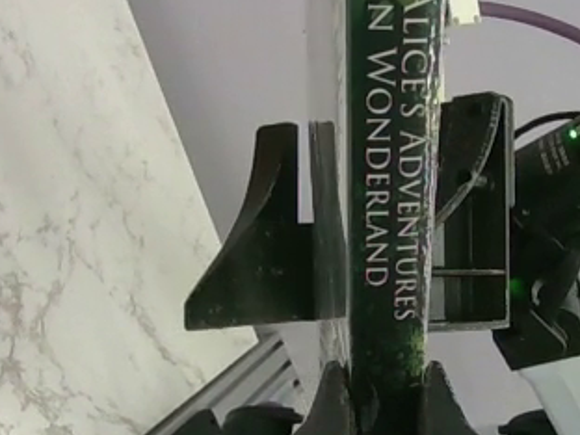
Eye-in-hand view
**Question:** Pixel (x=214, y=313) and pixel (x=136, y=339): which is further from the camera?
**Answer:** It's pixel (x=136, y=339).

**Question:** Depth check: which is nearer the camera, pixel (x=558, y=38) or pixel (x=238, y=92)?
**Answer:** Should be pixel (x=558, y=38).

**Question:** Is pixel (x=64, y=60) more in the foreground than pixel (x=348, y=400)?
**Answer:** No

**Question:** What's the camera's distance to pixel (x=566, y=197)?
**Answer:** That's 36.9 centimetres.

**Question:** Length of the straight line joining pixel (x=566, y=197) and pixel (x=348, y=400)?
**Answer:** Around 29.1 centimetres, point to point.

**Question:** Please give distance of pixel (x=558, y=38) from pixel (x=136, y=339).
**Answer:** Around 54.3 centimetres, point to point.

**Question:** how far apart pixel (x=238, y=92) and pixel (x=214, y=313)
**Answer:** I'd say 62.9 centimetres.

